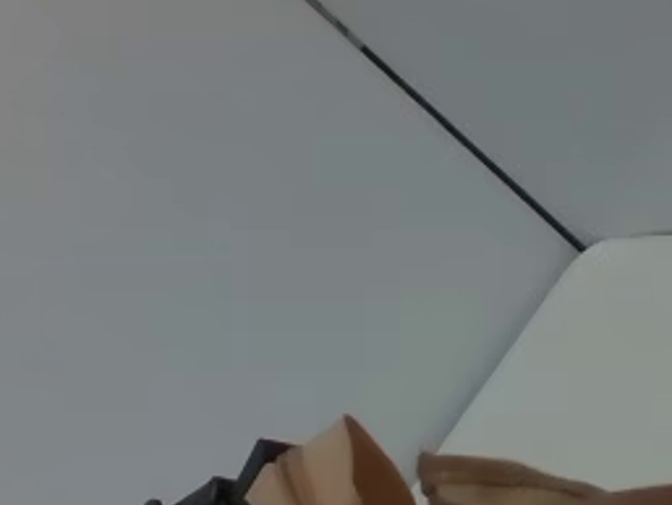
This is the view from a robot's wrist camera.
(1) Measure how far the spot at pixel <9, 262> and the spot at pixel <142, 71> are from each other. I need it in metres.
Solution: The direct distance between the spot at pixel <9, 262> and the spot at pixel <142, 71> works out to 0.129 metres.
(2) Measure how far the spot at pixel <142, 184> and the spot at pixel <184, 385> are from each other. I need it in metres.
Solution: The direct distance between the spot at pixel <142, 184> and the spot at pixel <184, 385> works out to 0.115 metres.
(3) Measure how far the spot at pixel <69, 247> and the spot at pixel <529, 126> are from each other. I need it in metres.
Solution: The direct distance between the spot at pixel <69, 247> and the spot at pixel <529, 126> works out to 0.262 metres.
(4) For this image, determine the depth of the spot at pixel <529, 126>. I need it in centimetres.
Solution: The camera sees the spot at pixel <529, 126> at a depth of 88.4 centimetres.
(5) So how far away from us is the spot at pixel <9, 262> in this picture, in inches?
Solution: The estimated depth of the spot at pixel <9, 262> from the camera is 33.9 inches.
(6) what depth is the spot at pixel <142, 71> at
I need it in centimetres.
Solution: The camera sees the spot at pixel <142, 71> at a depth of 89.1 centimetres.
